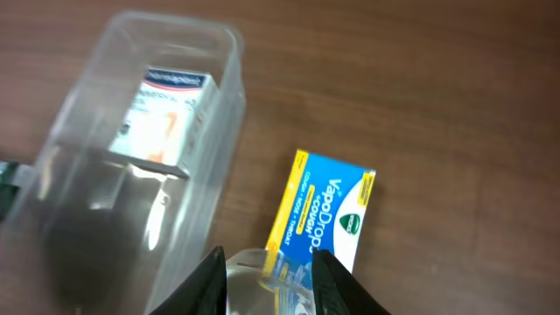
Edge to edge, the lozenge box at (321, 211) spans 8 cm.
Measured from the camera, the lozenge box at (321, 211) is 27 cm away.
